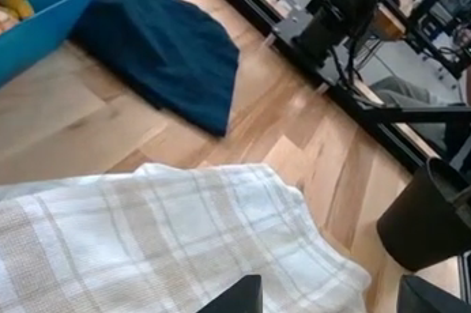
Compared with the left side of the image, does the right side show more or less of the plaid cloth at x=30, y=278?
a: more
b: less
b
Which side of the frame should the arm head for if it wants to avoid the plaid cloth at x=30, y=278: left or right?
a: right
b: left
a
